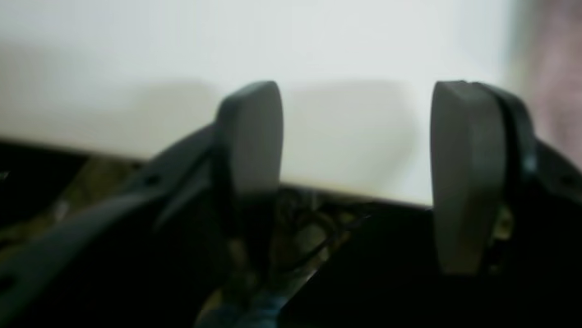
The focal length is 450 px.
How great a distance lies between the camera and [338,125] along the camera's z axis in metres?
0.141

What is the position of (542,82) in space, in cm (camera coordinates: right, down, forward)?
(6.5, -2.1, 10.5)

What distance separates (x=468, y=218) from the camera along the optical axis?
3.16 inches

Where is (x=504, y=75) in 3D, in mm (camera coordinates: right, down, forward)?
(57, -24, 110)

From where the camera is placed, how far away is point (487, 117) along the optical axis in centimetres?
7.8

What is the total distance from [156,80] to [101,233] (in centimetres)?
12.2

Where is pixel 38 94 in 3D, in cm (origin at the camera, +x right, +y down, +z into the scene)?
(-11.3, -3.3, 22.4)

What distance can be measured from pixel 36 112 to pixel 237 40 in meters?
0.124

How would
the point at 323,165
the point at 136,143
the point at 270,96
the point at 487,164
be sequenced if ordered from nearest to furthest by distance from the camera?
the point at 487,164 → the point at 270,96 → the point at 323,165 → the point at 136,143

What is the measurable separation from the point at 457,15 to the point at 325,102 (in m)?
0.049

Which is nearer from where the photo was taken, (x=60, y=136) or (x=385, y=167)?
(x=385, y=167)

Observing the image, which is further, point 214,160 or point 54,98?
point 54,98

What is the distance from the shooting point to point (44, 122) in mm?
226

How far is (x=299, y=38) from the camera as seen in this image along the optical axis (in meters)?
0.142

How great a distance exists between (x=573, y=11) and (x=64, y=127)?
0.209 metres

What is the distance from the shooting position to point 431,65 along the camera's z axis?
12.0cm

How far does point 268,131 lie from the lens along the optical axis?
108 mm

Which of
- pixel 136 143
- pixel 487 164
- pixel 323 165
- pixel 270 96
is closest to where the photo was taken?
pixel 487 164

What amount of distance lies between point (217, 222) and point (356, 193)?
0.064 m

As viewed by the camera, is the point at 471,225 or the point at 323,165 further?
the point at 323,165

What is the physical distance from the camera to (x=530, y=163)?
0.075 meters

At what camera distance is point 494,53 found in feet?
0.362

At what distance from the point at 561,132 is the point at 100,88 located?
0.580 feet
